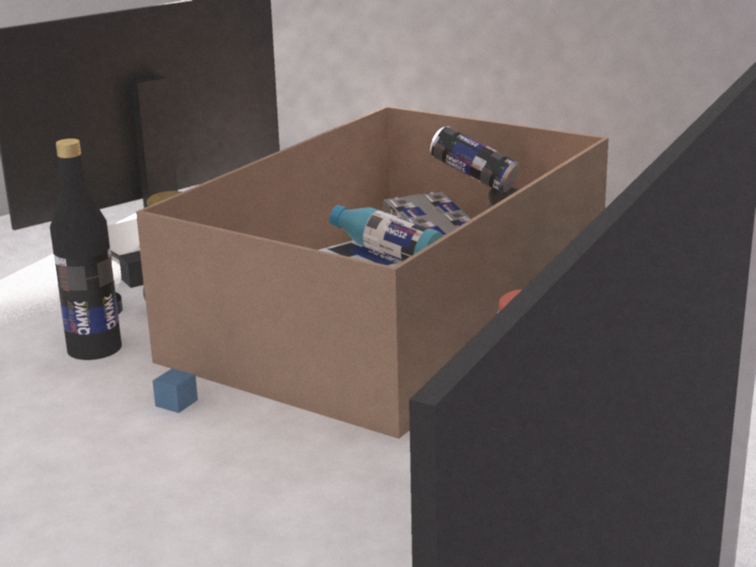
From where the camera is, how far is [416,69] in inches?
90.26

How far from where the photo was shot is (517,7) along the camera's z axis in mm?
2153

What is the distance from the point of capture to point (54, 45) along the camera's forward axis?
6.199 ft

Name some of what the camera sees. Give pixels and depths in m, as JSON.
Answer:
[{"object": "monitor", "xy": [135, 103], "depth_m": 1.993}]

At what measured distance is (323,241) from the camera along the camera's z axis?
1942mm

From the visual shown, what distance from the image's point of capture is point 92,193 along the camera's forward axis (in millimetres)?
2007

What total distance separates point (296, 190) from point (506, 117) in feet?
1.826

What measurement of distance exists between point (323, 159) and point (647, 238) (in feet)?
2.445

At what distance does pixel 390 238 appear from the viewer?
5.417 feet

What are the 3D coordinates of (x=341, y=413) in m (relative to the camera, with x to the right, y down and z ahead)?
(-0.045, 0.160, 1.492)

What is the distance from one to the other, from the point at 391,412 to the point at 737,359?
70.8cm

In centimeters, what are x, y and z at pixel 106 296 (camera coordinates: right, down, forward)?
(-37.0, 1.8, 165.1)

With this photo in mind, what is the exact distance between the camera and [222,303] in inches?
60.70

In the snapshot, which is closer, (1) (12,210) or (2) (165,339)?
(2) (165,339)

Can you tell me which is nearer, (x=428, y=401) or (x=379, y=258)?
(x=428, y=401)

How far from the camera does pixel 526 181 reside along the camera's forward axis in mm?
1924

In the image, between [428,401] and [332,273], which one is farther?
[332,273]

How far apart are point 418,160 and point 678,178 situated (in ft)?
2.420
